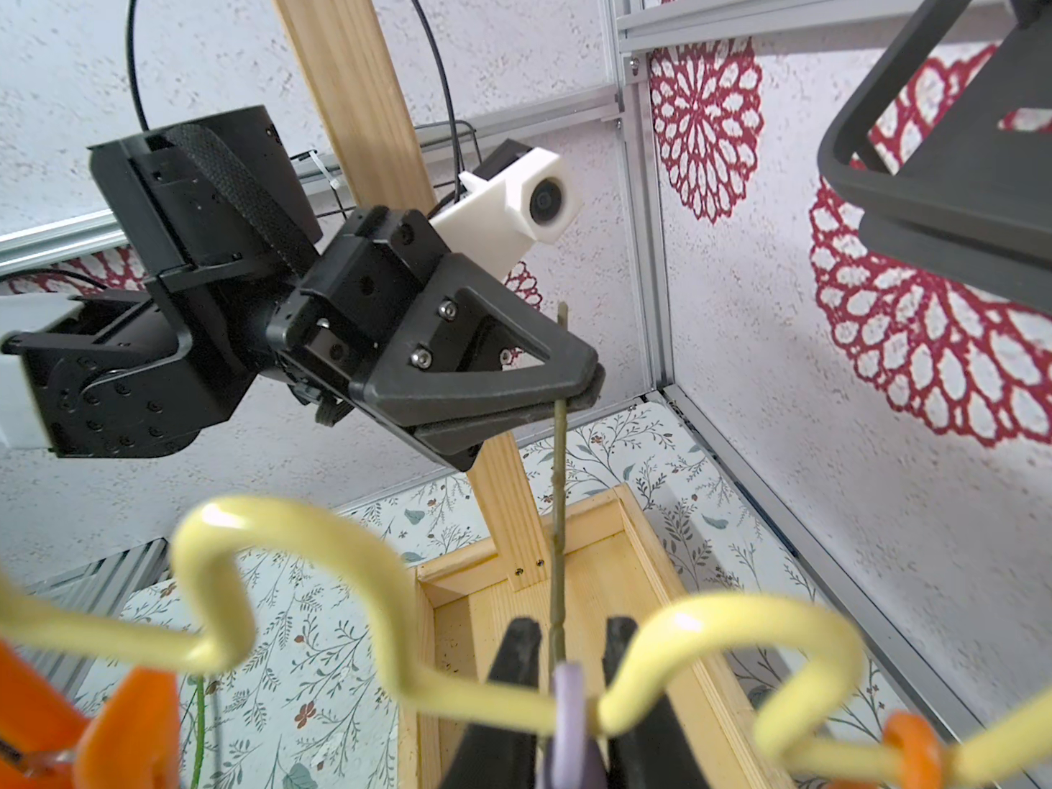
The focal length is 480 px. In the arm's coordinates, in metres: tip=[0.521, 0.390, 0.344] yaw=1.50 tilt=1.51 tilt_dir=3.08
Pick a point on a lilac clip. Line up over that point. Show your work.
Lilac clip: at (568, 698)
Going straight down, the gripper lands: below the picture
Gap right in the picture ≈ 0.002 m
Gap up in the picture ≈ -0.020 m, ignoring height (the point only appears above the landing spot because of the viewpoint)
Picture right, in the arm's axes = (cos(yaw), sin(yaw)) = (cos(1.50), sin(1.50)) = (0.071, 0.997)
Picture up, in the arm's axes = (-sin(yaw), cos(yaw)) = (-0.997, 0.071)
Move = gap right * picture right + gap up * picture up = 0.002 * (0.071, 0.997) + (-0.020) * (-0.997, 0.071) = (0.020, 0.001) m
Goal = tip + move = (0.521, 0.390) + (0.020, 0.001) = (0.541, 0.391) m
Length of the move = sqrt(0.020^2 + 0.001^2) = 0.02002 m
Lined up already (within 0.02 m)? 0.02002 >= 0.02, so no
